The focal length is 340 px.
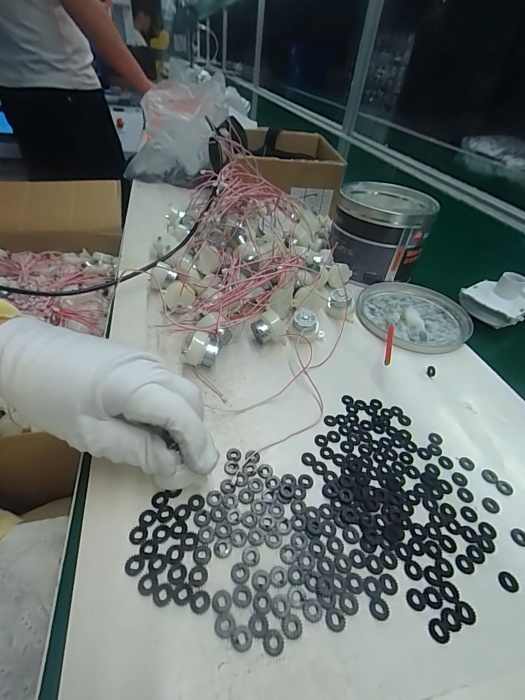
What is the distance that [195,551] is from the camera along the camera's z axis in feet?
0.65

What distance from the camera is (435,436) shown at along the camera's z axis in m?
0.28

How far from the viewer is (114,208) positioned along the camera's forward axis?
67.3 centimetres

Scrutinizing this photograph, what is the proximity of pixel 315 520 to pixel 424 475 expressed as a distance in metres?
0.10

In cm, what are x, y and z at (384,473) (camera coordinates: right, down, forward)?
(9.1, 9.2, 25.1)

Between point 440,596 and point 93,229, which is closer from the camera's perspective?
point 440,596

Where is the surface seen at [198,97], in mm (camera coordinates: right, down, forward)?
(-128, -501, 670)

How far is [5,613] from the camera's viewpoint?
272mm

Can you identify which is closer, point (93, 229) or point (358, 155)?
point (93, 229)

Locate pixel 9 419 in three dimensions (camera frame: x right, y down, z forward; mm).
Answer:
(-302, 82, 402)

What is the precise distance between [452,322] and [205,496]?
0.35m

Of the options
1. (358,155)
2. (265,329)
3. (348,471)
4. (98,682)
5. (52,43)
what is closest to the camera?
(98,682)

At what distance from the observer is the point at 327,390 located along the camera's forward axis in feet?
1.01

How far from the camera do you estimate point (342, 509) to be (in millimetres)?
226

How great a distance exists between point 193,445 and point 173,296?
0.666 ft

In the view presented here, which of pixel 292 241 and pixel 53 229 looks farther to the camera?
pixel 53 229

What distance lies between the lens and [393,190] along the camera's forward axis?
1.610 feet

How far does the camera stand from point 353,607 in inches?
7.36

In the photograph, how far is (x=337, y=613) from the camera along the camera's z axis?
0.18 m

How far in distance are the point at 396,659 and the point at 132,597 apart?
141mm

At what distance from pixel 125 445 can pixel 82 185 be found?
67.0cm

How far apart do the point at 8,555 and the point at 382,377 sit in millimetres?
384

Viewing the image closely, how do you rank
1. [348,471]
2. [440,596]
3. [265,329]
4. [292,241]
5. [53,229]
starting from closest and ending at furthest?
1. [440,596]
2. [348,471]
3. [265,329]
4. [292,241]
5. [53,229]
